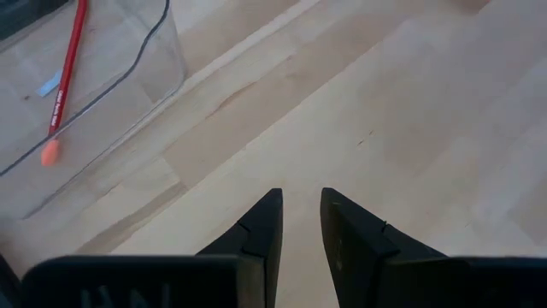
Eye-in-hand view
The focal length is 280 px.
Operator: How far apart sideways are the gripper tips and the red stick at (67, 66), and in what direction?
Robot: Around 22 centimetres left.
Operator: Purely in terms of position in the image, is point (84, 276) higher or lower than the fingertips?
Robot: In the image, point (84, 276) appears lower than the fingertips.
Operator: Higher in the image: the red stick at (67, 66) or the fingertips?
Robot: The red stick at (67, 66) is higher in the image.
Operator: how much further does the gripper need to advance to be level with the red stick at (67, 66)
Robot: 19 centimetres ahead.
